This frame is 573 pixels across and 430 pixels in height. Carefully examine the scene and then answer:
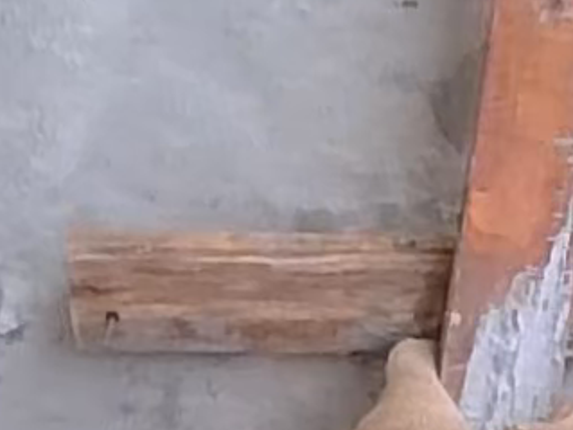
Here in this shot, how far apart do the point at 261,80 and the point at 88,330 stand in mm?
169

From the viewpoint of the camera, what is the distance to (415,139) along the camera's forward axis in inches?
25.72

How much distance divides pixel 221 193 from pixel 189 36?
0.09m

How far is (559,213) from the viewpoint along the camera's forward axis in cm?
55.4

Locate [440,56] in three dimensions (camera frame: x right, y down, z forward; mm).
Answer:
(88, -89, 658)

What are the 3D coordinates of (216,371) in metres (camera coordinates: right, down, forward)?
(-0.038, 0.085, 0.635)

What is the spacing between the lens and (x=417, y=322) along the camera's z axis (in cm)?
58.9

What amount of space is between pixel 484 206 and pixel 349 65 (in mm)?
143

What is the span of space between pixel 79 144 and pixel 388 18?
7.31 inches

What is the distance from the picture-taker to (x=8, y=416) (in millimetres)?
636

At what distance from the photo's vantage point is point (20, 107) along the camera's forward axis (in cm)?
66.2

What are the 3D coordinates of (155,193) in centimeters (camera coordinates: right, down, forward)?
(-7.1, -1.1, 65.1)

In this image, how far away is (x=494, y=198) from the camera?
21.89 inches

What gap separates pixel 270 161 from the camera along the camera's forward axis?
64.9cm

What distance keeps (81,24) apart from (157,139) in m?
0.08

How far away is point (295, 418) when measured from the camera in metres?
0.63

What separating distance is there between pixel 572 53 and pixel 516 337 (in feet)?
0.47

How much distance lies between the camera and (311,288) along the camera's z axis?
1.933 feet
